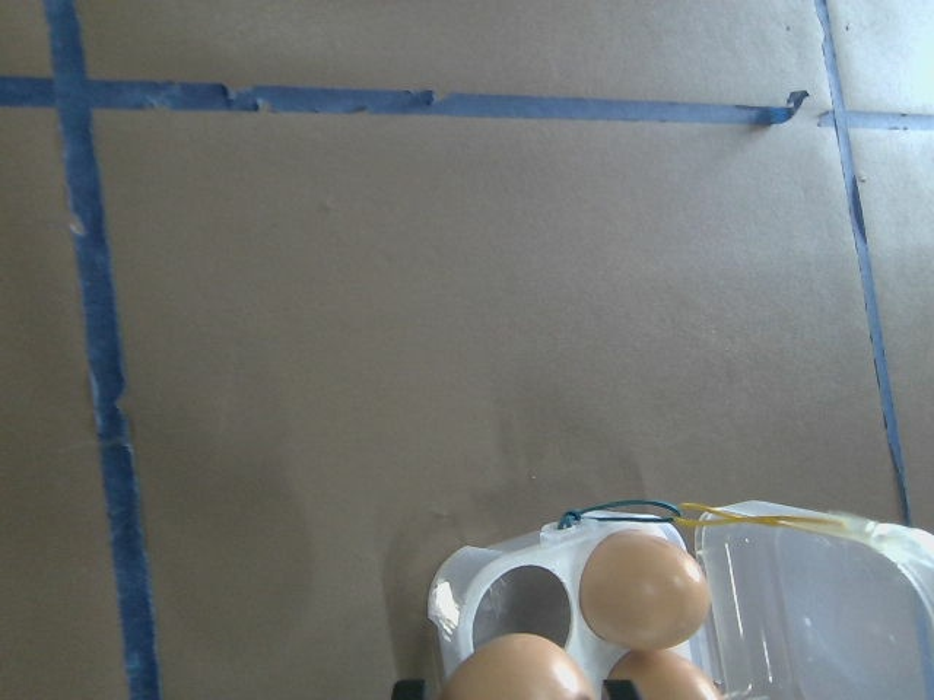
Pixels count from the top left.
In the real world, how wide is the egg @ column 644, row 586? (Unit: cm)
about 4.6 cm
